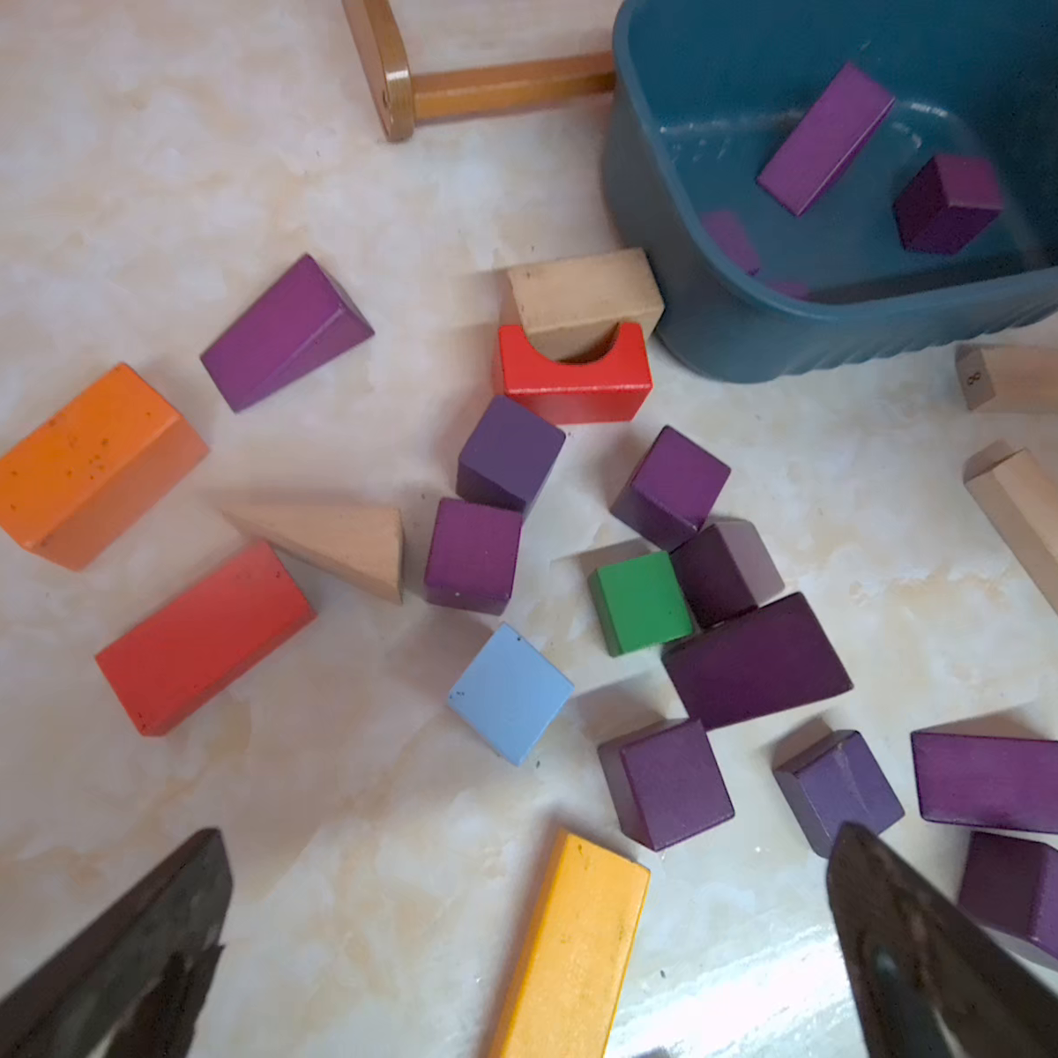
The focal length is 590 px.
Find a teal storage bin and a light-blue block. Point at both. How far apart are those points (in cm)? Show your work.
Teal storage bin: at (1017, 82), depth ≈ 28.2 cm
Light-blue block: at (511, 692), depth ≈ 18.5 cm
Gap across the image ≈ 34.3 cm
Depth gap = 28.2 − 18.5 = 9.7 cm
Total distance = √(gap across the image² + depth gap²) = √(34.3² + 9.7²) = 35.6 cm
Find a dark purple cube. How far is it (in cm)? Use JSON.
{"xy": [665, 780], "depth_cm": 18.4}
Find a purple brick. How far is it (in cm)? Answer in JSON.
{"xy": [1005, 784], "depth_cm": 21.4}
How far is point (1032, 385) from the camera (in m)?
0.27
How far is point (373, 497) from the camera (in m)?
0.23
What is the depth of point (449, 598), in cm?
20.2
